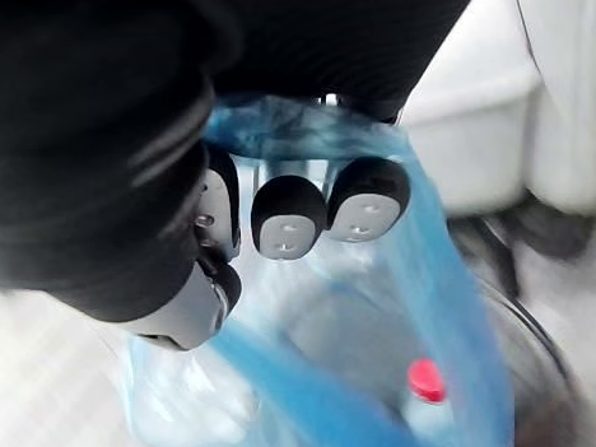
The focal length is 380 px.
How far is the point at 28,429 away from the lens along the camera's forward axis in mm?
615

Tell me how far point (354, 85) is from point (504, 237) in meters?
0.53

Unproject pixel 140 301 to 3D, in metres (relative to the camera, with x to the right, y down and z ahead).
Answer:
(-0.032, 0.016, 0.074)

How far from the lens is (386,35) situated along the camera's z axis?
72 millimetres

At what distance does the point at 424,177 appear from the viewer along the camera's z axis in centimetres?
15.8

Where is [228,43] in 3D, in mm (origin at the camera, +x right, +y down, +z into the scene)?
(-12, -29, 63)

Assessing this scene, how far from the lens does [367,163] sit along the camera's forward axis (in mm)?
99

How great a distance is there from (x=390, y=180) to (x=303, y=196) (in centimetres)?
2.2

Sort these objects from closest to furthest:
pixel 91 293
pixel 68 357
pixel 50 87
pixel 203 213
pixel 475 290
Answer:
pixel 50 87, pixel 91 293, pixel 203 213, pixel 475 290, pixel 68 357

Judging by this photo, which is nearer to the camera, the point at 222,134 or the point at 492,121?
the point at 222,134

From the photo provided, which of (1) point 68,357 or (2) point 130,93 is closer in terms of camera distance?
(2) point 130,93

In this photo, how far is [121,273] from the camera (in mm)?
65

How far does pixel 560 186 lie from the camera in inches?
19.19

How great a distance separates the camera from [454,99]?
14.46 inches

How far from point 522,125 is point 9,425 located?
0.90 m

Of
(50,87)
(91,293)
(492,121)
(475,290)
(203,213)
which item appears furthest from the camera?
(492,121)

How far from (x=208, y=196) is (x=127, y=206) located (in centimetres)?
3.3

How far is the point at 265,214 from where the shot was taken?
0.321 ft

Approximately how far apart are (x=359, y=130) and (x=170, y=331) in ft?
0.23

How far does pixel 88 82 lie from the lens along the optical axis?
0.151 ft

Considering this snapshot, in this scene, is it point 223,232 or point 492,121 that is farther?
point 492,121

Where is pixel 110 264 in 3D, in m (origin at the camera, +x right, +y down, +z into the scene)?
(-0.032, 0.007, 0.062)

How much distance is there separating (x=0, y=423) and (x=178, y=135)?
0.88 metres
